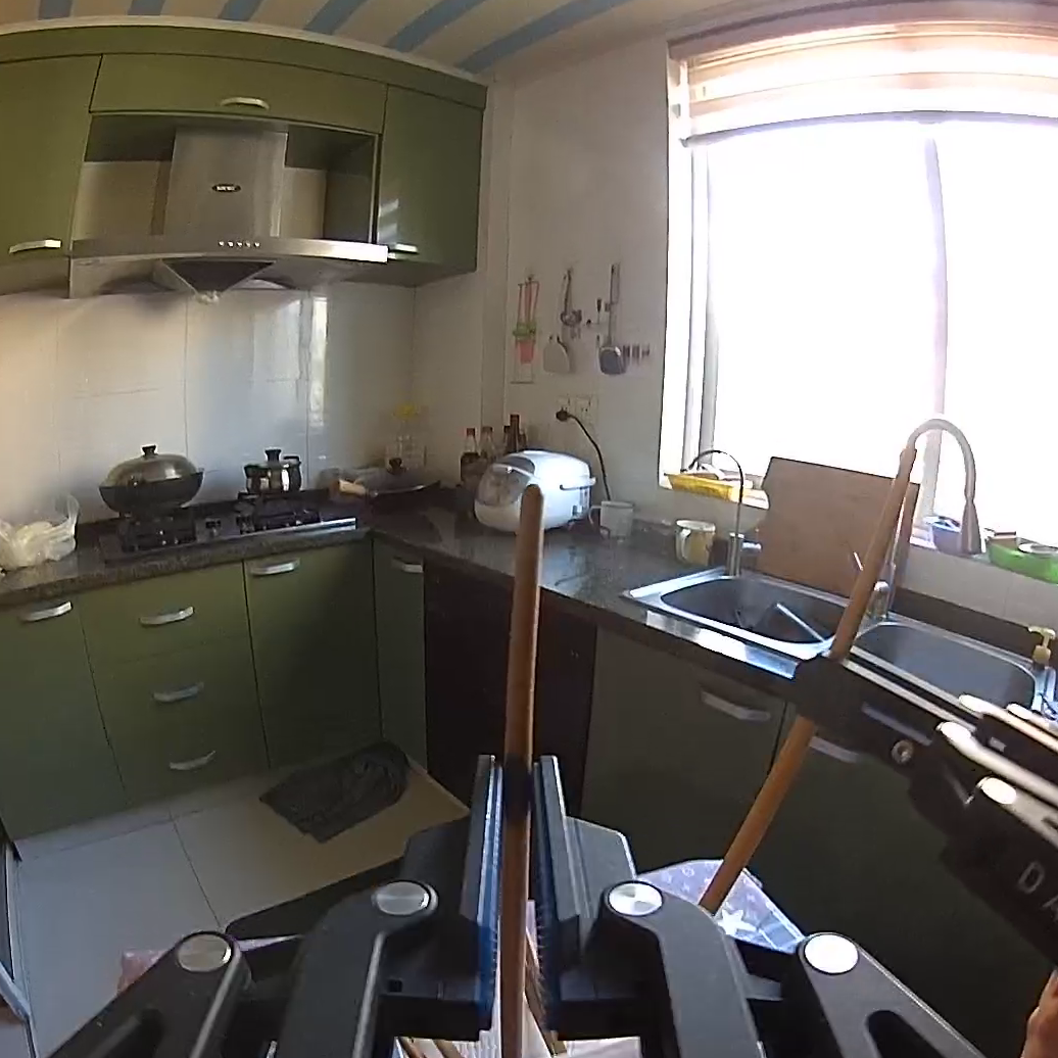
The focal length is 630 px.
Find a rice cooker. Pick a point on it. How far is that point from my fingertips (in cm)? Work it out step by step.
Where the fingertips would meet: pixel (511, 787), depth ≈ 13.1 cm
Rice cooker: pixel (566, 481), depth ≈ 167.3 cm
Ahead = object depth - fingertip depth = 167.3 - 13.1 = 154.2 cm
Right of the fingertips ≈ 14.6 cm
Down from the fingertips ≈ -42.0 cm
Straight-line distance = sqrt(ahead^2 + right^2 + down^2) = sqrt(154.2^2 + 14.6^2 + (-42.0)^2) = 160.5 cm
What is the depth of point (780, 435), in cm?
144.3
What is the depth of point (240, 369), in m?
1.87
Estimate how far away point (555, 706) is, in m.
1.30
